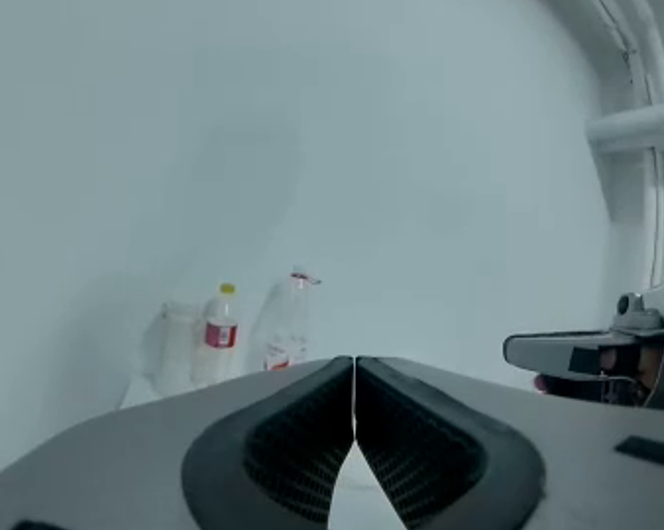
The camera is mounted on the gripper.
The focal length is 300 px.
- Is the distance from the camera to the spot at pixel (448, 283) smaller than the distance from the camera to the spot at pixel (167, 171)?
[A] Yes
[B] No
- [B]
- Is the distance from the camera to the spot at pixel (386, 462) smaller than the distance from the camera to the spot at pixel (207, 269)?
[A] No
[B] Yes
- [B]
- What's the distance to the spot at pixel (110, 299) from the camera position?
[A] 123.9 centimeters
[B] 36.0 centimeters
[C] 54.3 centimeters
[D] 82.1 centimeters
- [C]
- Give the depth of the spot at pixel (191, 368) relative to the camera.
[A] 130.3 centimeters
[B] 285.4 centimeters
[C] 625.3 centimeters
[D] 59.5 centimeters
- [D]
